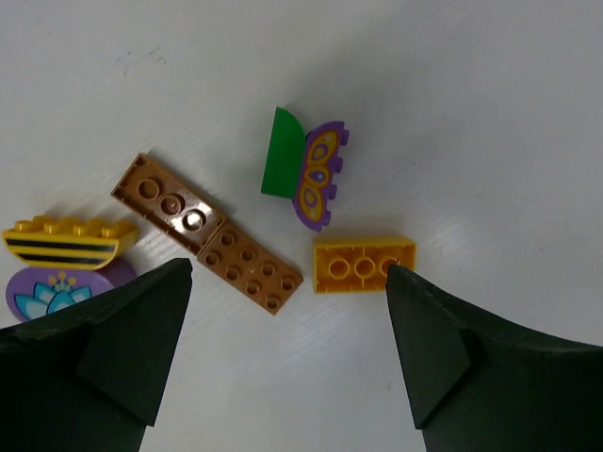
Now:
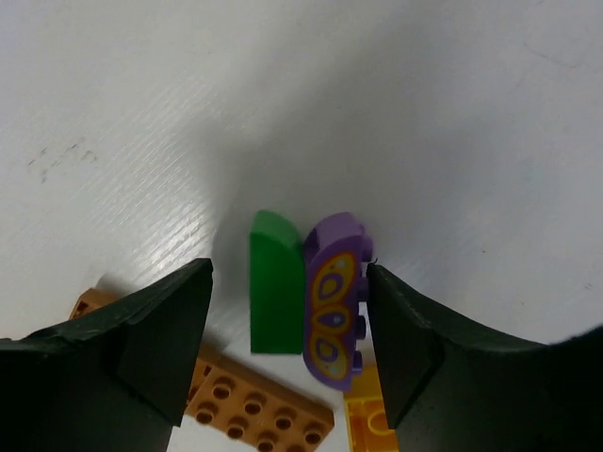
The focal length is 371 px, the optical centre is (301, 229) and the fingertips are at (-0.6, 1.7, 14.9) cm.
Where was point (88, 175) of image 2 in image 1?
[157, 74]
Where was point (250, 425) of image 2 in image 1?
[243, 270]
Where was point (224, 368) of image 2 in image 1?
[231, 224]
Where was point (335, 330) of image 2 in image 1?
[318, 184]
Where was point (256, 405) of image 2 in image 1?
[250, 253]
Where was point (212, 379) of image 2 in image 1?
[221, 231]
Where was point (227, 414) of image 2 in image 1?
[228, 259]
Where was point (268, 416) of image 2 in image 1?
[257, 265]
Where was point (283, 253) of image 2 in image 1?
[295, 131]
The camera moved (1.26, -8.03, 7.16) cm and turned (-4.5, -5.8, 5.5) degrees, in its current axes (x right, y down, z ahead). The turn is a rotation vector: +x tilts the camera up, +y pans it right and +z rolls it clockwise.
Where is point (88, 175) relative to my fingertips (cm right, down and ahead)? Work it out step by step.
Same point in image 1: (157, 74)
Lens distortion: small
Corrected for the turn = (157, 74) rotated by (4.5, 5.8, -5.5) degrees = (179, 58)
Parallax in y = 58 - 175 = -117 px
Pixels from centre = 58 - 229 = -171 px
Depth = (focal length × move down - pixels from centre × move ahead) / parallax = (371 × (-8.03) - (-171) × 7.16) / (-117) = (-2979.13 - (-1224.36)) / (-117) = -1754.77 / (-117) = 15.0 cm
Right of the camera = (x - centre x) × depth / focal length = (88 - 301) × 15.0 / 371 = -8.6 cm
Down from the camera = (y - centre y) × depth / focal length = (175 - 229) × 15.0 / 371 = -2.2 cm
From the fingertips = (right, down, depth) - fingertips = (-8.6, -2.2, 15.0) - (-0.6, 1.7, 14.9) = (-8.0, -3.9, 0.1) cm
Would closing now pinch that exact spot? no
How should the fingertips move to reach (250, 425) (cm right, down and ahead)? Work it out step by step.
Same point in image 1: (243, 270)
Lens distortion: small
Corrected for the turn = (243, 270) rotated by (4.5, 5.8, -5.5) degrees = (284, 244)
Parallax in y = 244 - 425 = -181 px
Pixels from centre = 244 - 229 = 15 px
Depth = (focal length × move down - pixels from centre × move ahead) / parallax = (371 × (-8.03) - 15 × 7.16) / (-181) = (-2979.13 - 107.4) / (-181) = -3086.53 / (-181) = 17.1 cm
Right of the camera = (x - centre x) × depth / focal length = (250 - 301) × 17.1 / 371 = -2.4 cm
Down from the camera = (y - centre y) × depth / focal length = (425 - 229) × 17.1 / 371 = 9.0 cm
From the fingertips = (right, down, depth) - fingertips = (-2.4, 9.0, 17.1) - (-0.6, 1.7, 14.9) = (-1.8, 7.3, 2.2) cm
Would closing now pinch that exact spot? no
